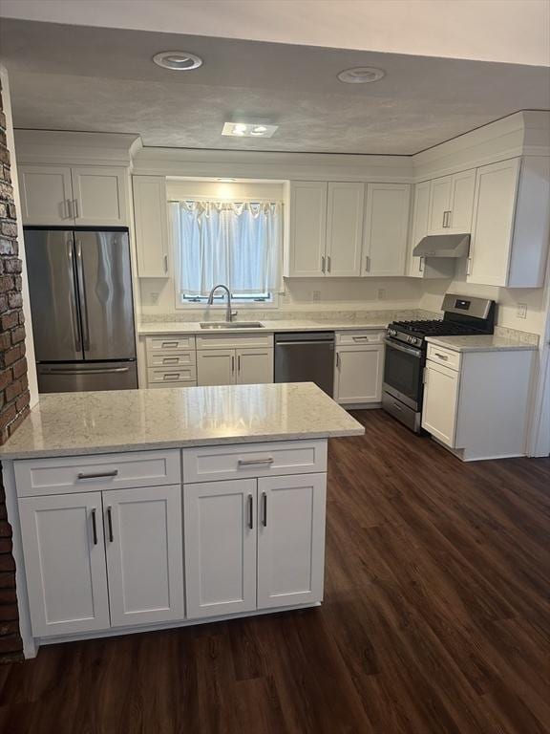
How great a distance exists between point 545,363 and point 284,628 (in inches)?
114

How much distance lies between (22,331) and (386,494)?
2.47m

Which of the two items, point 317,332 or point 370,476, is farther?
point 317,332

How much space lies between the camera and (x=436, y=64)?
73.1 inches

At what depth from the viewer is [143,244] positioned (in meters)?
4.66

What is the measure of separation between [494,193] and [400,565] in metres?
2.87

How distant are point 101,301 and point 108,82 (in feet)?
5.97

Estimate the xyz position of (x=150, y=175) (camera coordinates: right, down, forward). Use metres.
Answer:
(-1.15, -1.77, 4.56)

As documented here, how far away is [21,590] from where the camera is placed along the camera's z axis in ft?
6.28

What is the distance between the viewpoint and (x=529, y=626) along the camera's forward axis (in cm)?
218

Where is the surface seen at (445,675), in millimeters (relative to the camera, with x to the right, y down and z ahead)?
(663, 1198, 1917)

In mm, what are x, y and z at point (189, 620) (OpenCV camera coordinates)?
(-371, 1101, 2141)

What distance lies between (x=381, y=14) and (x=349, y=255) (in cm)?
339

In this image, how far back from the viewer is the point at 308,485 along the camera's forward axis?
208 cm

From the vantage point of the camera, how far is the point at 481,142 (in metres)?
3.88

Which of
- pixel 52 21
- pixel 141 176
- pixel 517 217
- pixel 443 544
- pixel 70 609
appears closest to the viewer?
pixel 52 21

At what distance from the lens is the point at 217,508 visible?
2008 mm

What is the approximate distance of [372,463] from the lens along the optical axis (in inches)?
154

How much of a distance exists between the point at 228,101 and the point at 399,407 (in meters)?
3.03

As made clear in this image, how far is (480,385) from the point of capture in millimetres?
3826

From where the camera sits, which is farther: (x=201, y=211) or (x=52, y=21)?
(x=201, y=211)

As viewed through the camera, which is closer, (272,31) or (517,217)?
(272,31)

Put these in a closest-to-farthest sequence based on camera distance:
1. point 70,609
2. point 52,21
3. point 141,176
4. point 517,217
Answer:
1. point 52,21
2. point 70,609
3. point 517,217
4. point 141,176
